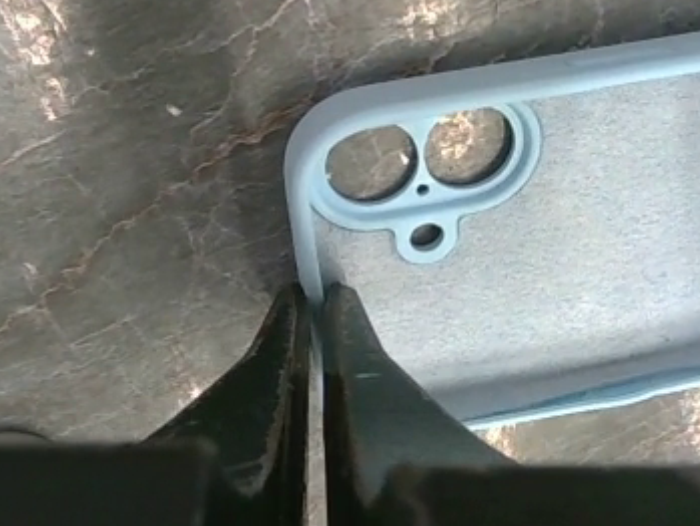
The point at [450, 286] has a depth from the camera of 6.1 inches.
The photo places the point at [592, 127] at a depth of 5.6 inches.
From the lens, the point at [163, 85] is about 4.9 inches away.
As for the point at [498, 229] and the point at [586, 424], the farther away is the point at [586, 424].
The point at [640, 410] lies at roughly 7.5 inches from the camera.
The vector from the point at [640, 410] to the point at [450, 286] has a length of 2.6 inches.
